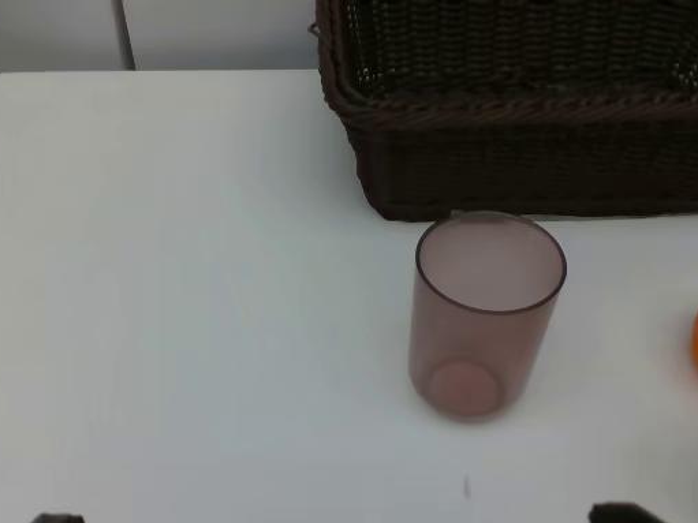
(1) Verify: width of the translucent pink cup > 5 cm?
Solution: Yes
(2) What is the longest dimension of the translucent pink cup?
Solution: 10.3 cm
(3) Compute the depth of the dark basket at x=582, y=108 in camera coordinates.
Solution: 45.3 cm
